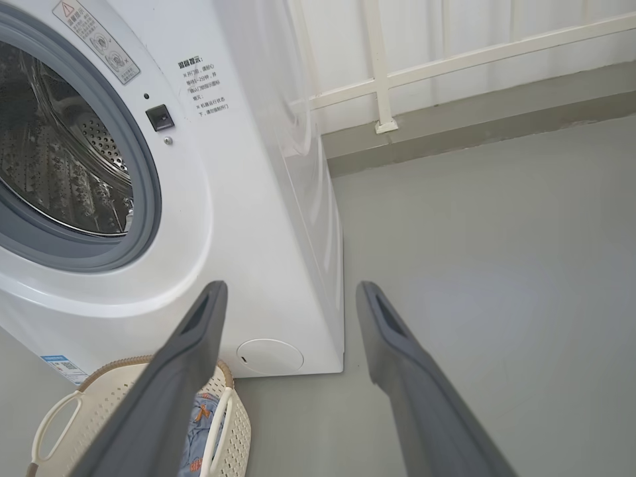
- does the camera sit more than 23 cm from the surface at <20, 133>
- yes
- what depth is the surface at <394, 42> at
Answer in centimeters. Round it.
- It's about 95 cm away.
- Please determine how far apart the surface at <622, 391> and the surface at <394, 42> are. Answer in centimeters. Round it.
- It's about 93 cm.
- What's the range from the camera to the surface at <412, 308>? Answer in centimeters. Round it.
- That's 61 cm.
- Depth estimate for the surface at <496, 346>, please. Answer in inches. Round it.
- About 21 in.
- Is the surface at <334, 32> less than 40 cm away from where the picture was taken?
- no
